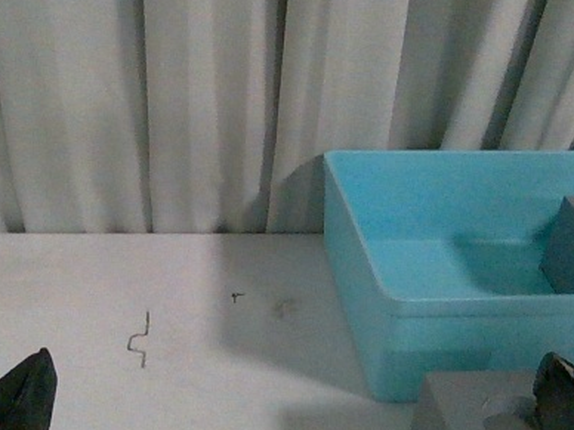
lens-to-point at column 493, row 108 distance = 59.4 centimeters.
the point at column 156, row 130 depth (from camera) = 55.3 centimeters.
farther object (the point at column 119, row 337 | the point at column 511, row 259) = The point at column 511, row 259.
